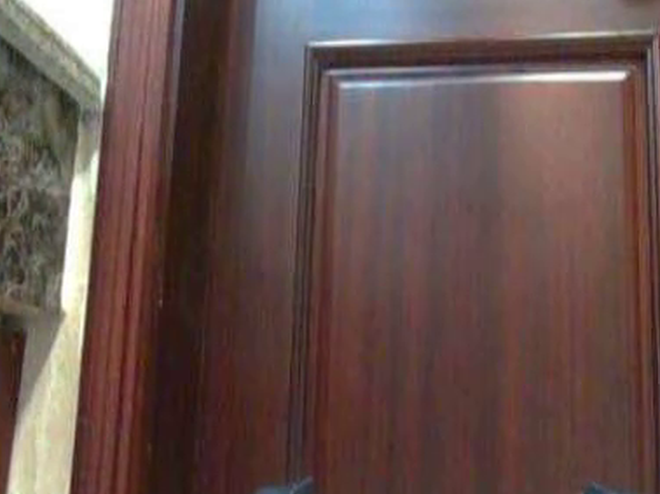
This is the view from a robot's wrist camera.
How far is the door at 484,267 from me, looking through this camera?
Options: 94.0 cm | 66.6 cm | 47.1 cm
66.6 cm
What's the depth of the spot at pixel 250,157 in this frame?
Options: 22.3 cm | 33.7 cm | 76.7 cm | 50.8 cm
76.7 cm
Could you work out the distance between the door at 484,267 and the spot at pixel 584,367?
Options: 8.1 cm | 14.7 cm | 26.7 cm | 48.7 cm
14.7 cm
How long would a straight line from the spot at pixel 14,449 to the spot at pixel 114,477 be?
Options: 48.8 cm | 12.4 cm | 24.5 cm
12.4 cm
